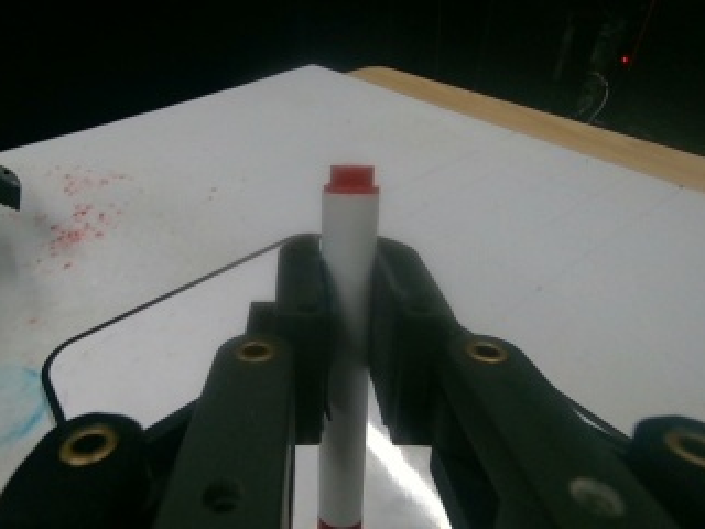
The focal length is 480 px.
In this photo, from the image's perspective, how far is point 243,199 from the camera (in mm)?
322

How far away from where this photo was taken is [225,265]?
0.870 ft

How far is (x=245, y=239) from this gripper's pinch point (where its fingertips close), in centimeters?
18.4

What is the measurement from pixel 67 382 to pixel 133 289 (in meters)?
0.065

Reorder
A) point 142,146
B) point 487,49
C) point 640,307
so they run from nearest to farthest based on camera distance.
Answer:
point 640,307 → point 142,146 → point 487,49

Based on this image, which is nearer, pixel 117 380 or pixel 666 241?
pixel 117 380

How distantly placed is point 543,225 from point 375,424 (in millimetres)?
172

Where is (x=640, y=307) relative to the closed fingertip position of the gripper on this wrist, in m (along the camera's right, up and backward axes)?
(0.138, -0.014, -0.128)

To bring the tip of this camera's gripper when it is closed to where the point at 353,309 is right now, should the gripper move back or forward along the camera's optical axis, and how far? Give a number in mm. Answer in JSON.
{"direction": "back", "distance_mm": 20}

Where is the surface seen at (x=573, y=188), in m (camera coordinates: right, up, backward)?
(0.144, 0.050, -0.330)

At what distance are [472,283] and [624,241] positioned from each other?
98mm

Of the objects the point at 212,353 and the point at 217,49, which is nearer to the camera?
the point at 212,353

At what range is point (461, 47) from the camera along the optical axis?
4.482 feet

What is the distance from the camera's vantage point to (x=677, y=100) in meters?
1.484

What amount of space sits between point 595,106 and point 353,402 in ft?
6.140

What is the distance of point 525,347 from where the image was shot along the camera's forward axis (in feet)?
0.721

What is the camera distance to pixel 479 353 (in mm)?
74

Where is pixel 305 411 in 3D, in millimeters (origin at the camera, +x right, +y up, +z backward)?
(-8, -24, -79)

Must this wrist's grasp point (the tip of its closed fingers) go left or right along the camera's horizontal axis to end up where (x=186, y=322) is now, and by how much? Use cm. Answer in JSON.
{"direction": "left", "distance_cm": 7.8}

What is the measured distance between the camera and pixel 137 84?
63.8cm

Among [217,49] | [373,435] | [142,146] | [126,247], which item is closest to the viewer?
[373,435]

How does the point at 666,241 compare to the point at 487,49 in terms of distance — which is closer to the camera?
the point at 666,241

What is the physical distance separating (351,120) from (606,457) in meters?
0.404

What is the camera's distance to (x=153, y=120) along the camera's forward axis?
44.1cm

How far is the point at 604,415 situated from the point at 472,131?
0.891 feet

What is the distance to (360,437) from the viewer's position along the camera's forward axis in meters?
0.097

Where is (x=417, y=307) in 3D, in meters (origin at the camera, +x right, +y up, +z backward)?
(0.010, -0.007, -0.078)
